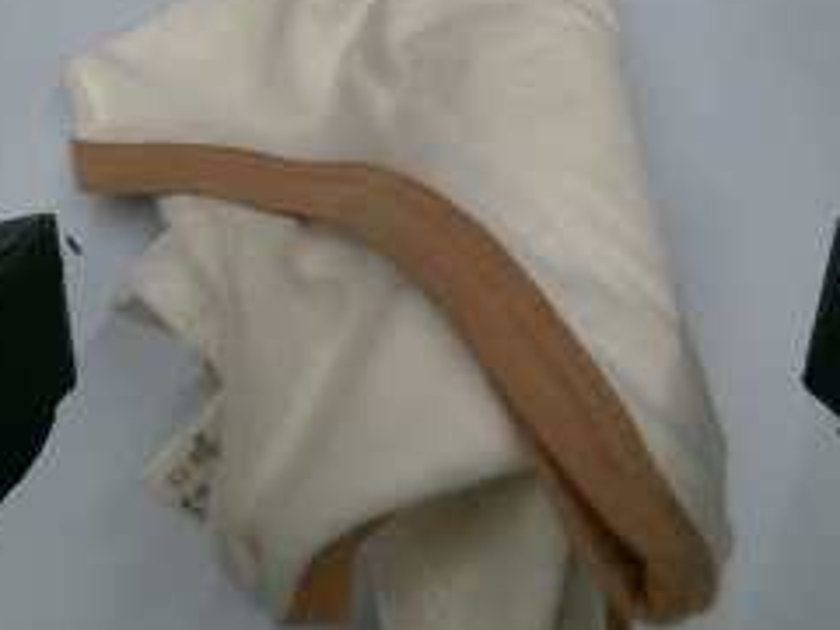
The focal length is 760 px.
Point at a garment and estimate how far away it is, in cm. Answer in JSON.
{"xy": [362, 113], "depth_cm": 13.9}
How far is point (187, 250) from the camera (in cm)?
13.9
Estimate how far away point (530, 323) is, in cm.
9.7
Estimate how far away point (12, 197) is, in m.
0.17
